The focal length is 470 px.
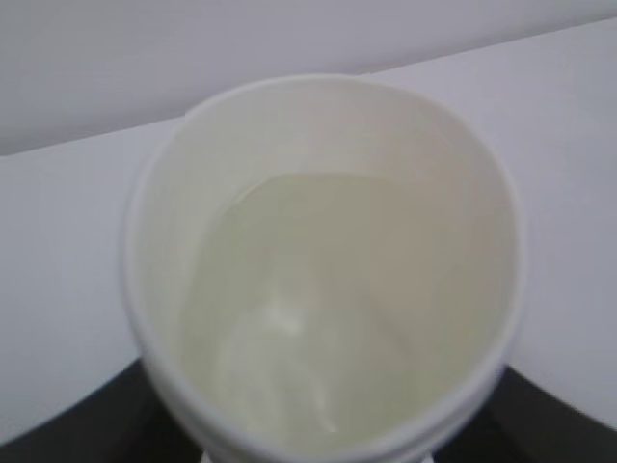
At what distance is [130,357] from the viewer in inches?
8.00

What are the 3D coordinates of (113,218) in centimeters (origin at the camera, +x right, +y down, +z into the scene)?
(-11.1, 0.2, 27.1)

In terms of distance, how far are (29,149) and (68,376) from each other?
0.680ft

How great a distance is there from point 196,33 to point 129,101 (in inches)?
2.76

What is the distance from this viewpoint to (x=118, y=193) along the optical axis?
28.9cm

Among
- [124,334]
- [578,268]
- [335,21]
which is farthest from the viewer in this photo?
[335,21]

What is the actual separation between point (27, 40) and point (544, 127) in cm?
36.5

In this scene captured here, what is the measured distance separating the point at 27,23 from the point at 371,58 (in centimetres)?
28.0

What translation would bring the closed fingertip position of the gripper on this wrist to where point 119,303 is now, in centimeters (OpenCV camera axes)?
(-9.2, 1.0, 10.4)

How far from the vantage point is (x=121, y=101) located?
350 millimetres

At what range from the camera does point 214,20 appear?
1.133 ft

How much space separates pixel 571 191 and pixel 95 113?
32.9cm

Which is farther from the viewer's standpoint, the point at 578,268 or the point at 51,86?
the point at 51,86

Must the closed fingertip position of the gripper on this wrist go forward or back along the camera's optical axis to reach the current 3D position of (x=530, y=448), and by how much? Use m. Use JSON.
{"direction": "back", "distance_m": 0.058}

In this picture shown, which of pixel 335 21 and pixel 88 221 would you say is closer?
pixel 88 221

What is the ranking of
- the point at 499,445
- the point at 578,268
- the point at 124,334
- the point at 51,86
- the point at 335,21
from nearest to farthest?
the point at 499,445, the point at 124,334, the point at 578,268, the point at 51,86, the point at 335,21

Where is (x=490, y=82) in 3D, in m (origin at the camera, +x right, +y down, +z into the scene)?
(0.165, -0.121, 0.433)

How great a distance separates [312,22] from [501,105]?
6.72 inches

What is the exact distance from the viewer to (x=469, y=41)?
0.501 metres

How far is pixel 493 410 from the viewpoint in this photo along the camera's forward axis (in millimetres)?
73

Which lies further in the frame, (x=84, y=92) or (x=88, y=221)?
(x=84, y=92)

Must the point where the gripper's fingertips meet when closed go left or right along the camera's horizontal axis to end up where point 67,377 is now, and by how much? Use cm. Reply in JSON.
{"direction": "left", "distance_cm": 10.0}

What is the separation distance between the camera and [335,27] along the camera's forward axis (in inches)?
15.88

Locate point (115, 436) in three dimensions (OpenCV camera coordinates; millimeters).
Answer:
(-27, 31, 67)

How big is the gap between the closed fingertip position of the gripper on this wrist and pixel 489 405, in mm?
53

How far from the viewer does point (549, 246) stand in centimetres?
26.5

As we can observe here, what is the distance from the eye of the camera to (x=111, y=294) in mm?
229
